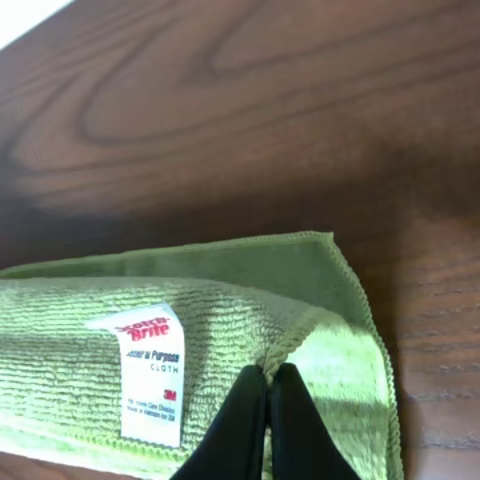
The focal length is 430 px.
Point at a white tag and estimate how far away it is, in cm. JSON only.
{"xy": [146, 328], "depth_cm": 16.0}
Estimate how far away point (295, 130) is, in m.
0.214
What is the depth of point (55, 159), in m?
0.310
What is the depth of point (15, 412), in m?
0.174
